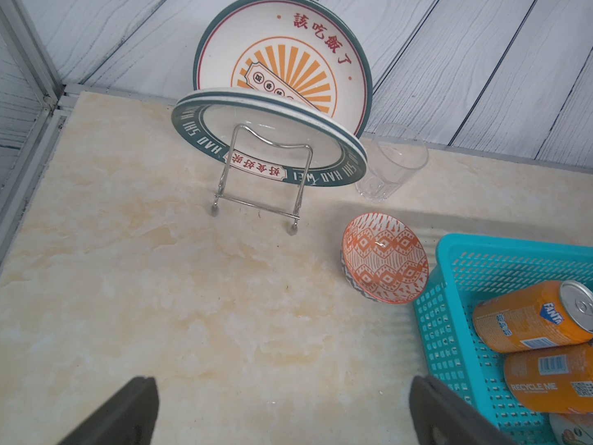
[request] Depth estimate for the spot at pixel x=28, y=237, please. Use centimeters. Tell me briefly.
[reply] I'd say 29.1 cm.
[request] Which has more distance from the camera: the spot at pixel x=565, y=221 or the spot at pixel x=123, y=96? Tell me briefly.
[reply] It would be the spot at pixel x=565, y=221.
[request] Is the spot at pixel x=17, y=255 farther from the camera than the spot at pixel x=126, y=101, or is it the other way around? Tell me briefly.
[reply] That would be the spot at pixel x=126, y=101.
